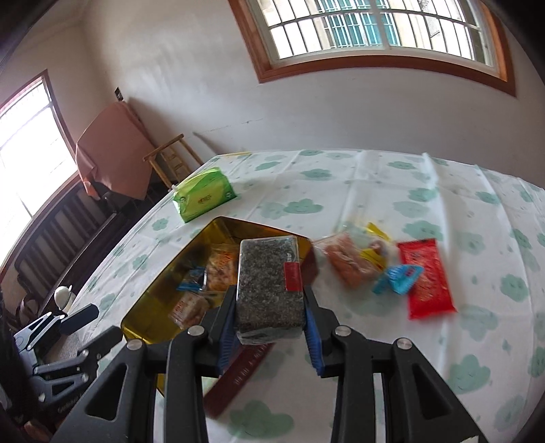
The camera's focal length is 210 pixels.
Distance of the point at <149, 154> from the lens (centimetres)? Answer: 139.0
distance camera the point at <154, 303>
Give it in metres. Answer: 0.266
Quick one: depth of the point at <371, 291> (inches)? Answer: 8.6
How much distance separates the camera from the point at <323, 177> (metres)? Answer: 0.422
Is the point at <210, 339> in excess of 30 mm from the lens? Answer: yep
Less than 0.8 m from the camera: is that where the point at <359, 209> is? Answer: yep
